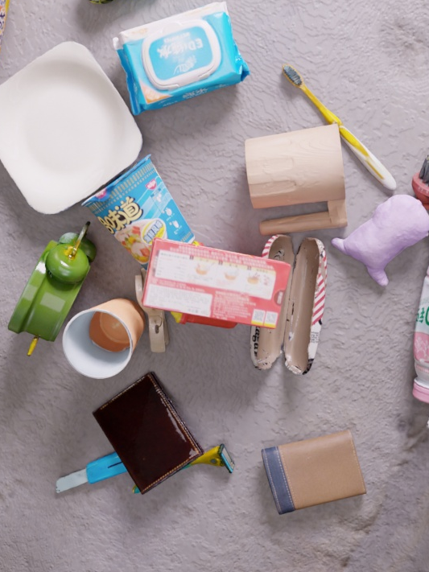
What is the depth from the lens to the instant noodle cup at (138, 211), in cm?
85.2
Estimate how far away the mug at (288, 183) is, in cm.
83.6
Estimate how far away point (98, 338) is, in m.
0.82
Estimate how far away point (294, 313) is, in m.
0.82
